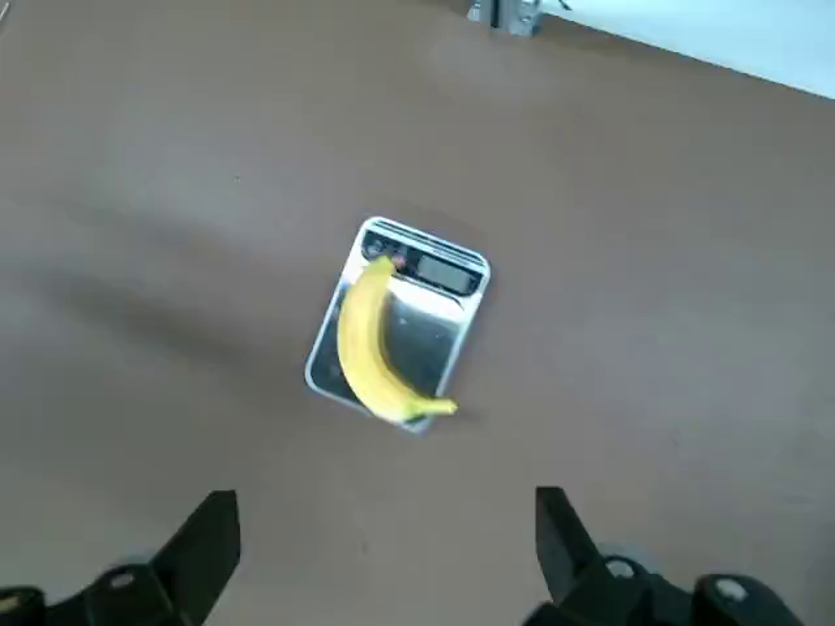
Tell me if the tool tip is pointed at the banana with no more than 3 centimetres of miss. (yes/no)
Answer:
no
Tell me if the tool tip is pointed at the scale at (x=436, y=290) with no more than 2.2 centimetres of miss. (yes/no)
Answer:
no
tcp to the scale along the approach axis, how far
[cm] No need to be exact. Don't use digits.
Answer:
thirty-nine centimetres
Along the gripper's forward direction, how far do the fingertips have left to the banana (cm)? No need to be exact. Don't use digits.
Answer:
thirty-five centimetres
